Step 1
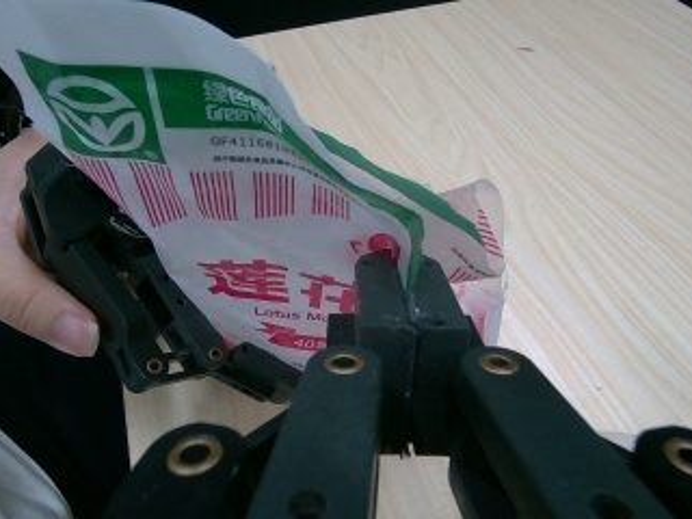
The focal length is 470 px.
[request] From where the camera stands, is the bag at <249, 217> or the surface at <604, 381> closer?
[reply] The bag at <249, 217> sits closer.
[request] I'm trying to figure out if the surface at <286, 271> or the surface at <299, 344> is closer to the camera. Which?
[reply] I'd say the surface at <286, 271>.
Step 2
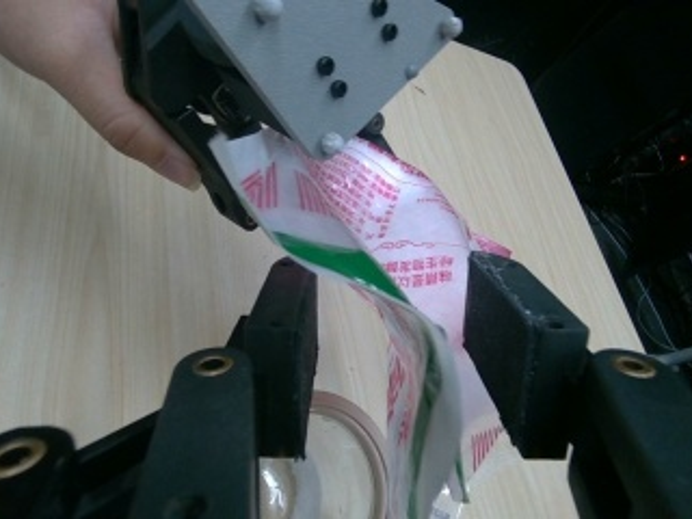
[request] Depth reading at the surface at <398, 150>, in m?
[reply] I'd say 0.452 m.
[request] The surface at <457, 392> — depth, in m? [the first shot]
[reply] It's 0.073 m away.
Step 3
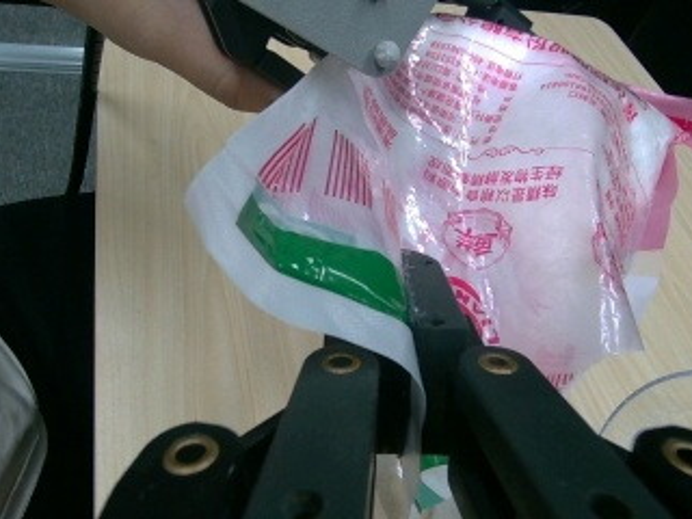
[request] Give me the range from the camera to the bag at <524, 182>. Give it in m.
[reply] Maybe 0.141 m.
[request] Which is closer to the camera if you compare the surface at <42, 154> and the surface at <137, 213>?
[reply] It's the surface at <137, 213>.
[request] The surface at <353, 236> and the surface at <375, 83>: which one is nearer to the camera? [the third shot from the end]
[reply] The surface at <353, 236>, by the look of it.
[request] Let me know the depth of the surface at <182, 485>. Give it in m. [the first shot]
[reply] The surface at <182, 485> sits about 0.052 m away.
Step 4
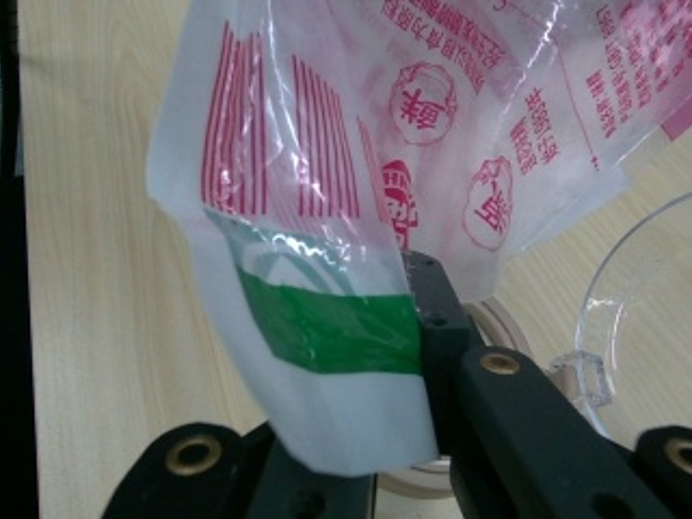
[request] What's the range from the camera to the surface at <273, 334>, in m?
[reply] Somewhere near 0.069 m.
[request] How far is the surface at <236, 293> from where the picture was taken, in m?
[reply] Approximately 0.070 m.
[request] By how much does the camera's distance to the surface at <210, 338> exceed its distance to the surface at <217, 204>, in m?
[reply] Close to 0.170 m.
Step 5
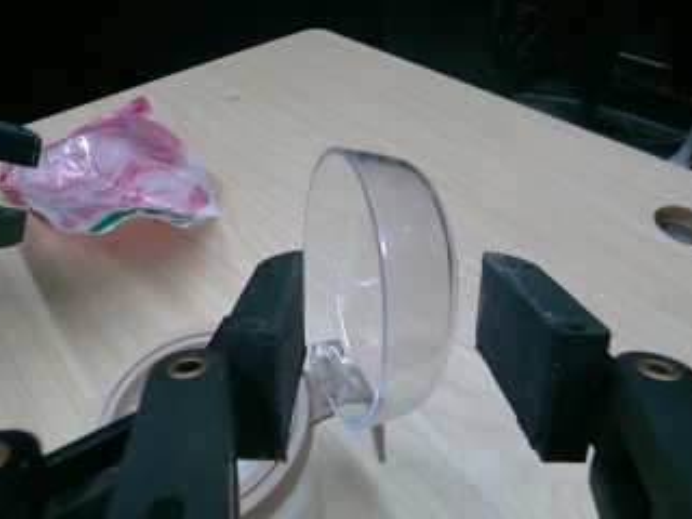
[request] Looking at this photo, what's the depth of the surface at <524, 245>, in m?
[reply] It's about 0.357 m away.
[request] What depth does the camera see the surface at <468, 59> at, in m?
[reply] Roughly 1.565 m.
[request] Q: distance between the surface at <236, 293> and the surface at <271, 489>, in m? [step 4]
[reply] About 0.028 m, straight-line.
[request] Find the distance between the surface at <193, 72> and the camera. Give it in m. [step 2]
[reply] Roughly 0.147 m.
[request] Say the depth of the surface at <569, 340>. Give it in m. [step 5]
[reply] It's about 0.070 m away.
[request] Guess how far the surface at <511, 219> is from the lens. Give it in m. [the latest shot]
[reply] Looks like 0.378 m.
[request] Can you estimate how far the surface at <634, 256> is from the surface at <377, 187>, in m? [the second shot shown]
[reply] Straight line: 1.784 m.
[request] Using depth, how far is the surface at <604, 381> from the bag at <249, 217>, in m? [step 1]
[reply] About 0.210 m.
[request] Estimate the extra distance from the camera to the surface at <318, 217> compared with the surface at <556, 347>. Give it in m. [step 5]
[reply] Around 0.092 m deeper.
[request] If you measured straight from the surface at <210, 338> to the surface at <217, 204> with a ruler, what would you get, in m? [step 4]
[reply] Roughly 0.184 m in a straight line.
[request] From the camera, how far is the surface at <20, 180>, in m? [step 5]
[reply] That's 0.363 m.
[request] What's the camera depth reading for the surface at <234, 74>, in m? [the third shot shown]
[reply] About 0.164 m.
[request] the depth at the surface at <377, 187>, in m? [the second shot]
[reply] That's 0.143 m.
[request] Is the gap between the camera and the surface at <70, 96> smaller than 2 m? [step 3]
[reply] yes
